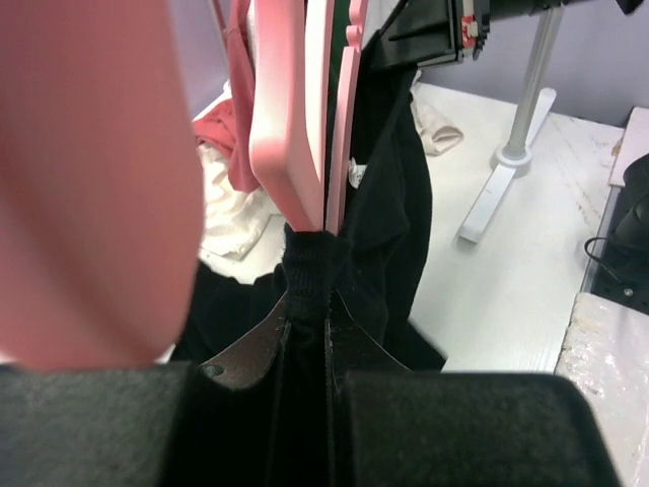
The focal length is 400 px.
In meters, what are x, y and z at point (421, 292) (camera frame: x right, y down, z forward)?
(0.122, 0.062, 0.536)

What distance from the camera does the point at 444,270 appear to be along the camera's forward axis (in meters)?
0.55

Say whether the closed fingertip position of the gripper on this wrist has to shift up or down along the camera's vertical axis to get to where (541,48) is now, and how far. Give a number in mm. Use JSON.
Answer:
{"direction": "up", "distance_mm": 269}

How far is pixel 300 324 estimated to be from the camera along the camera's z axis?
0.10 m

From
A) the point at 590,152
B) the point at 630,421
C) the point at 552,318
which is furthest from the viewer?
the point at 590,152

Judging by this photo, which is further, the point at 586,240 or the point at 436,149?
the point at 436,149

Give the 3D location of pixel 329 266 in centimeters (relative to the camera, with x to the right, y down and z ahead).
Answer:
(-0.1, 0.6, 11.4)

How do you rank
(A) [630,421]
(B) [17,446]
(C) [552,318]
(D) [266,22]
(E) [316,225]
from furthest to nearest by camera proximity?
(C) [552,318]
(A) [630,421]
(E) [316,225]
(D) [266,22]
(B) [17,446]

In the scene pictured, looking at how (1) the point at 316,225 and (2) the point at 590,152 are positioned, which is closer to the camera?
(1) the point at 316,225

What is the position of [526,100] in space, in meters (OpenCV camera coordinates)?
(0.271, -0.201, 0.541)

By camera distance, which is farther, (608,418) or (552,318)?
(552,318)

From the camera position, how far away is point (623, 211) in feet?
1.82

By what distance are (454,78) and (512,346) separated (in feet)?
1.87

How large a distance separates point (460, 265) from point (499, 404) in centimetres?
54.8

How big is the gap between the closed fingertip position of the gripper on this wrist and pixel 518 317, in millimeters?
433

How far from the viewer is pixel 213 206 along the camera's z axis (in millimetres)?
646

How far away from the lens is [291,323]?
0.346 feet

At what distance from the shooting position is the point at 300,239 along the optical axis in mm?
113

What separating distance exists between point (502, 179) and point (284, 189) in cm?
59.5

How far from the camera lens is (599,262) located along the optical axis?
1.701 ft

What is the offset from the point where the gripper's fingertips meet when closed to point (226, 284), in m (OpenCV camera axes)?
(-0.138, 0.029, 0.405)

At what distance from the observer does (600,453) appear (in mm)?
29

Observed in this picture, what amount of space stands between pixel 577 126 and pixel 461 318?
1.422ft

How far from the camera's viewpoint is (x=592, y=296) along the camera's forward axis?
49.7 cm

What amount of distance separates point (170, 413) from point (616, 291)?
1.937 feet

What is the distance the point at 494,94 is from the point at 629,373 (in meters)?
0.57

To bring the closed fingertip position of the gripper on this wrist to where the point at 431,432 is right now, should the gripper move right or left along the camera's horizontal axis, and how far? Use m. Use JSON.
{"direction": "right", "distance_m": 0.016}
